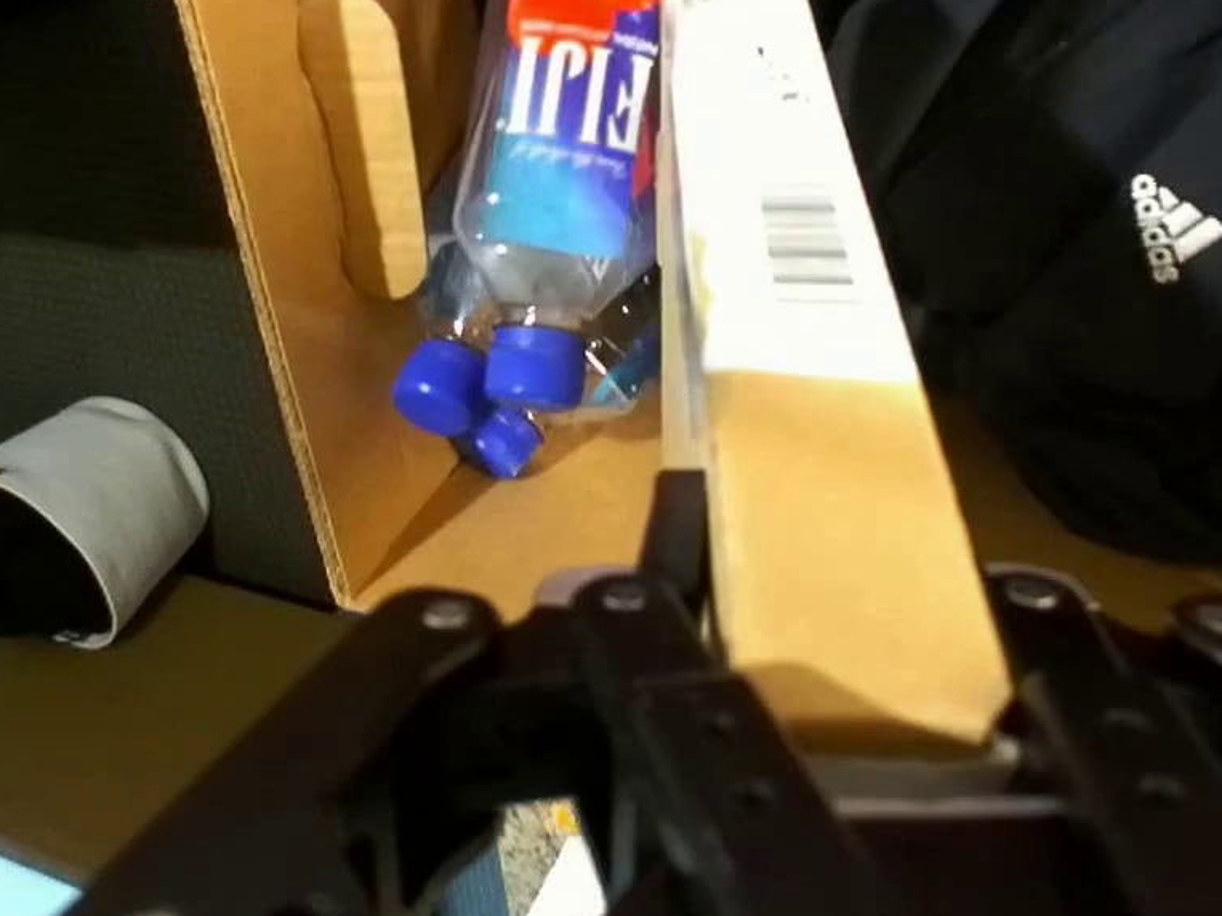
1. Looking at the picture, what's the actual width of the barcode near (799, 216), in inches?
0.5 in
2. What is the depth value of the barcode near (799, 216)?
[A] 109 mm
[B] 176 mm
[B] 176 mm
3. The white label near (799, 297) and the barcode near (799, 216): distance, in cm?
1.8 cm
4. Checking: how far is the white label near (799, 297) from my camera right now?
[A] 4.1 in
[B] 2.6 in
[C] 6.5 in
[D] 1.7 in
[C] 6.5 in
